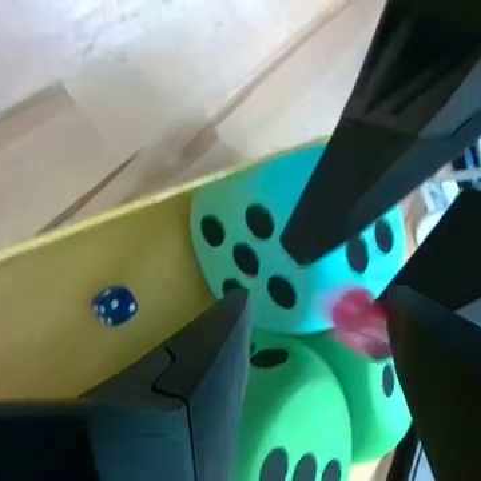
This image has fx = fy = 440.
**Question:** where's the teal die at <243, 205> from the tool tip, lateral vertical and depth
Round it.
**Answer:** Left 3 centimetres, up 0 centimetres and forward 9 centimetres

